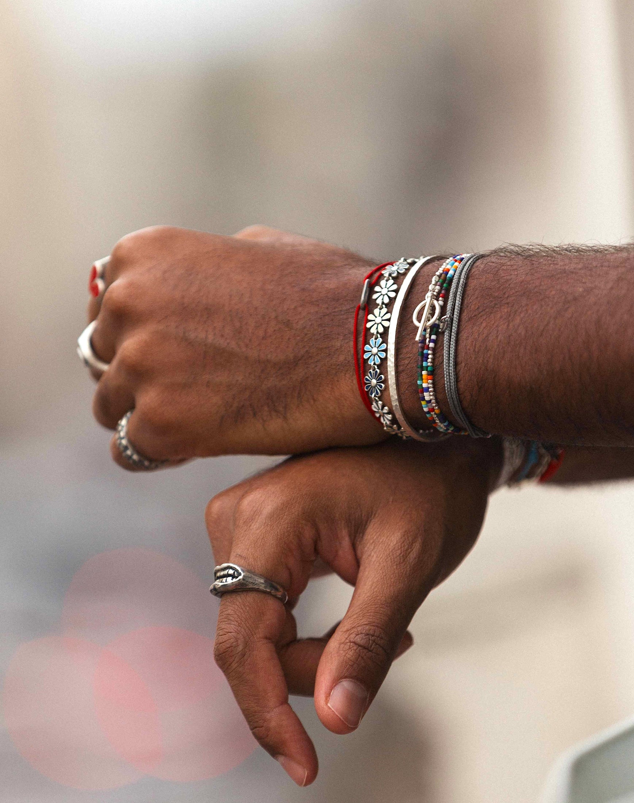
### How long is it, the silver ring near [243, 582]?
About 0.025m

